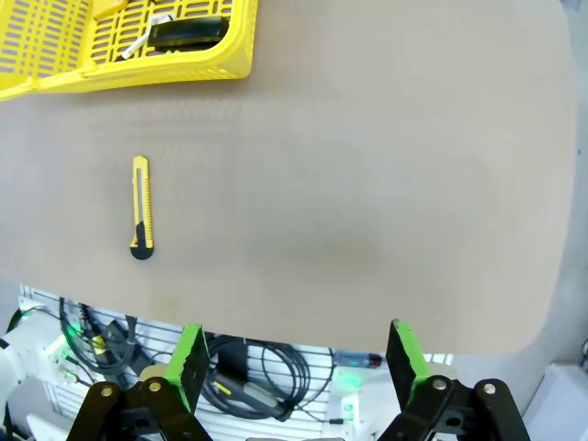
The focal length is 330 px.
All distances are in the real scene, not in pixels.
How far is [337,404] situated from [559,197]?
54.2 centimetres

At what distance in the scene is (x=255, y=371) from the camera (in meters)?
0.624

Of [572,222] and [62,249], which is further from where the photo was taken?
[572,222]

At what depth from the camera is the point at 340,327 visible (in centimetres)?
44.1

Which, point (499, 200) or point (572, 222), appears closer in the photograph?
point (499, 200)

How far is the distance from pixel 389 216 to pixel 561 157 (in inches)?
11.31

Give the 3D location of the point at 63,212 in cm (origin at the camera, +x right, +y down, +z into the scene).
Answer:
(-37.4, -2.9, 45.2)

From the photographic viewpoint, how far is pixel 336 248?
16.58 inches

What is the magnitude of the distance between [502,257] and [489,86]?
0.767ft

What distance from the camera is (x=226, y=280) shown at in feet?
1.454

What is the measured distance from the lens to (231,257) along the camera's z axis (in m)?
0.436

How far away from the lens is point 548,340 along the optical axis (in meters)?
1.339

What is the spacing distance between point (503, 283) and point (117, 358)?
0.776 metres

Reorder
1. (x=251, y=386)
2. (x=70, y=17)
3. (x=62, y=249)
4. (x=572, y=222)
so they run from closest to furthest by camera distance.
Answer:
1. (x=70, y=17)
2. (x=62, y=249)
3. (x=251, y=386)
4. (x=572, y=222)

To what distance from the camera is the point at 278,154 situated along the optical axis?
1.332 feet

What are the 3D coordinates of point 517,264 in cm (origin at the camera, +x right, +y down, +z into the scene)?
(31.8, 4.8, 40.2)

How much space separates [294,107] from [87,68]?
247 mm

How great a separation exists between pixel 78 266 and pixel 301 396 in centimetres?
48.2

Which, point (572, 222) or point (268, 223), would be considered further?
point (572, 222)

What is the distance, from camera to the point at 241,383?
0.592 metres

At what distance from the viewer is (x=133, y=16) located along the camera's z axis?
381mm

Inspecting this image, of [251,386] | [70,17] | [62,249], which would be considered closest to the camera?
[70,17]

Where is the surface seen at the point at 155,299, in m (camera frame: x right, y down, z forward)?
(-0.206, 0.102, 0.460)
